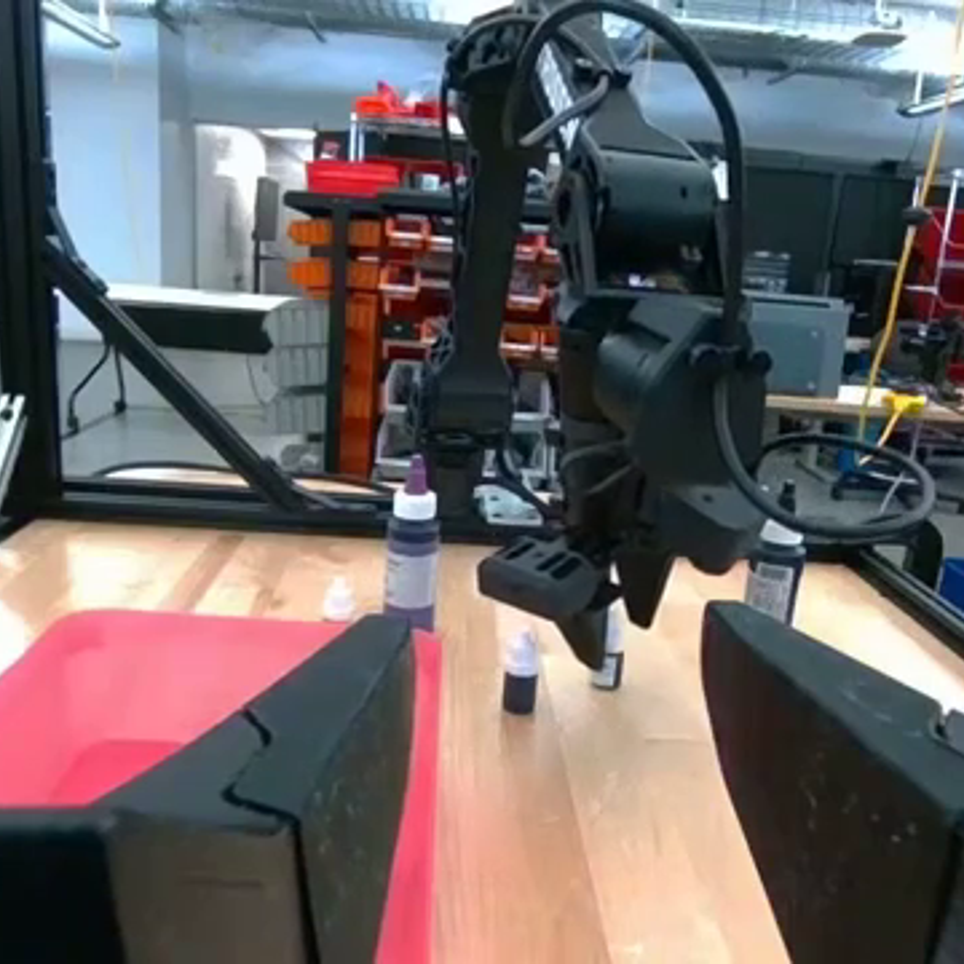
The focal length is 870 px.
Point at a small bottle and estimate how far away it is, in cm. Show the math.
Position in the image: (523, 644)
Endpoints: (518, 714), (524, 631)
Size in the image = √((524 - 518)² + (714 - 631)²) = 83 px
True size ≈ 4.7 cm
Depth = focal length · true size / size in the image = 870 · 4.7 / 83 = 49.3 cm
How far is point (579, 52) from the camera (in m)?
0.487
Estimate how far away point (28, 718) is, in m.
0.385
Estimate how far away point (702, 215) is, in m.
0.409
